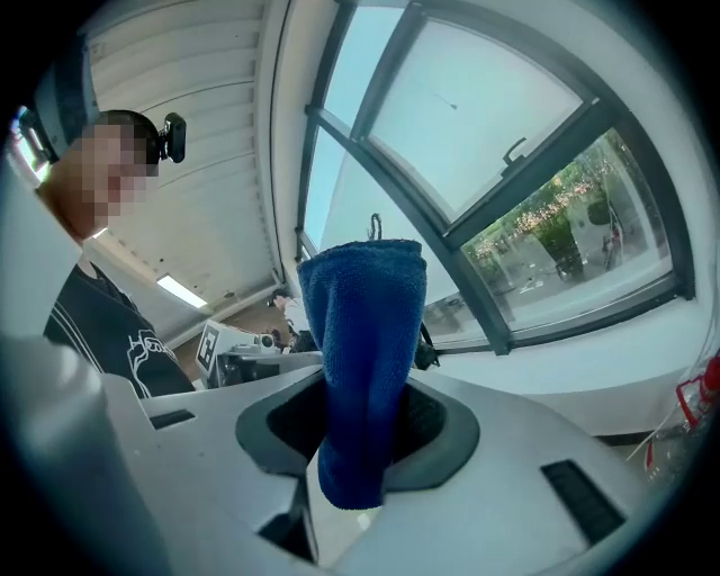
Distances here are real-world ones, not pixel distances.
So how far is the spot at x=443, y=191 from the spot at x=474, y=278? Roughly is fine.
~46 centimetres.
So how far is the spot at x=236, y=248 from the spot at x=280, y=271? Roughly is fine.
~122 centimetres.
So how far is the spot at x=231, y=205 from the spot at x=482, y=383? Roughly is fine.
~293 centimetres.
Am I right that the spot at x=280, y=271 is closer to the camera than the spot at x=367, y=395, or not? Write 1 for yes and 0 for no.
0
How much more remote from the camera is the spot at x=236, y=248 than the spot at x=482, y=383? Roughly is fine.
~174 centimetres.
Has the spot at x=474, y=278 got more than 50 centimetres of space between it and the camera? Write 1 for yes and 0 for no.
1
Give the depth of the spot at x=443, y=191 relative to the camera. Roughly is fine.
~73 centimetres.
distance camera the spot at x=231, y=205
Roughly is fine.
~176 centimetres.
